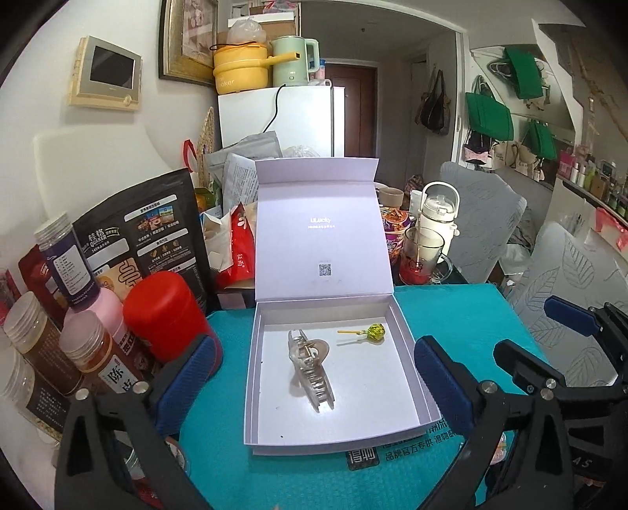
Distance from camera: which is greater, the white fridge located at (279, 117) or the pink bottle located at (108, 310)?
The white fridge
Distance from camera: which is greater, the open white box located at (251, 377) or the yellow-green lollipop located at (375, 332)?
The yellow-green lollipop
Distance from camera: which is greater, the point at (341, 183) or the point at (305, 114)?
The point at (305, 114)
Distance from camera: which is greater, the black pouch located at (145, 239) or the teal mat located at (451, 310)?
The teal mat
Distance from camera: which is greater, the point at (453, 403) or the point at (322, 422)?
The point at (322, 422)
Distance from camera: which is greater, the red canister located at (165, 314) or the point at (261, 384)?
The point at (261, 384)
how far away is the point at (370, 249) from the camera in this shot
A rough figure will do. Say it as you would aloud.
Forty centimetres
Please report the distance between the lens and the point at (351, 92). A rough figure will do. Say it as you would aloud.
Two hundred ninety-eight centimetres
